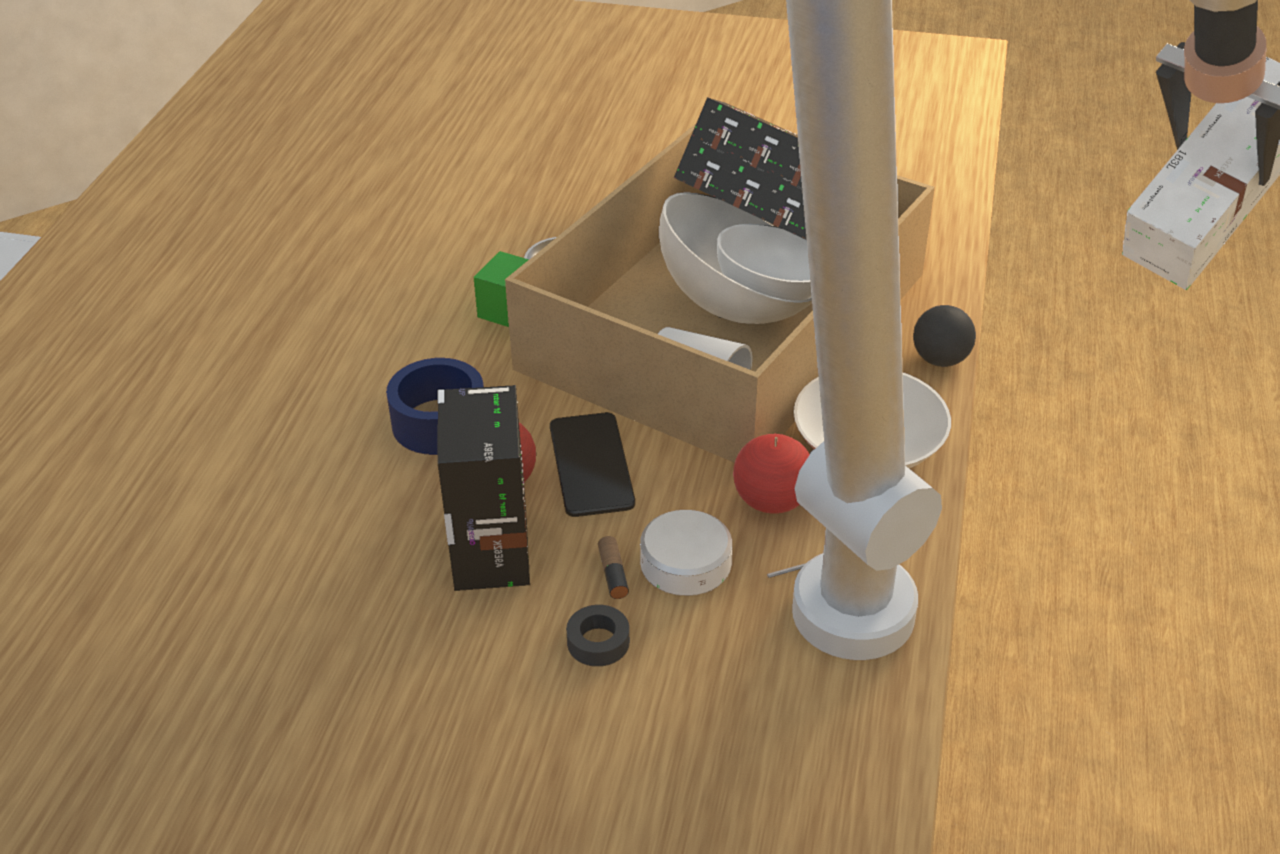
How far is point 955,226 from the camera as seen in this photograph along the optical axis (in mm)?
1834

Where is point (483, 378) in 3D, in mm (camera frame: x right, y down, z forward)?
(-169, -52, 1620)

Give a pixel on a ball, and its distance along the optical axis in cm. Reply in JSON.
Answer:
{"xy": [944, 335], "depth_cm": 158.2}

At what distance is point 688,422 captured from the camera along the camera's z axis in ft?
4.984

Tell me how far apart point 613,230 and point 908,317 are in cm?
34.8

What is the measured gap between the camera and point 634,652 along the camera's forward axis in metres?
1.328

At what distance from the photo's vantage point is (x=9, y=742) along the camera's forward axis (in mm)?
1261

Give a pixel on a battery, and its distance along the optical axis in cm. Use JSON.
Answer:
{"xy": [613, 567], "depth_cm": 138.2}

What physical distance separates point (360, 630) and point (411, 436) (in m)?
0.242

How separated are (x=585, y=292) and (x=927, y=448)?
436 mm

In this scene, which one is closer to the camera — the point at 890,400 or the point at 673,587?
the point at 890,400

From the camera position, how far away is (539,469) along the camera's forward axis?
151.0cm

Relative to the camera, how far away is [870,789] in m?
1.217

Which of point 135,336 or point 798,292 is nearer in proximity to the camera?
point 798,292

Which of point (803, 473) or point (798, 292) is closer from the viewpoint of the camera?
point (803, 473)

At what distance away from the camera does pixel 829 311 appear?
3.531ft

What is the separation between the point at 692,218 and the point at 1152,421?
1.541 meters

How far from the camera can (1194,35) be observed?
1169 mm

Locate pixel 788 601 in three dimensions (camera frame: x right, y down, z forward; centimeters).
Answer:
(13.6, 16.0, 137.2)
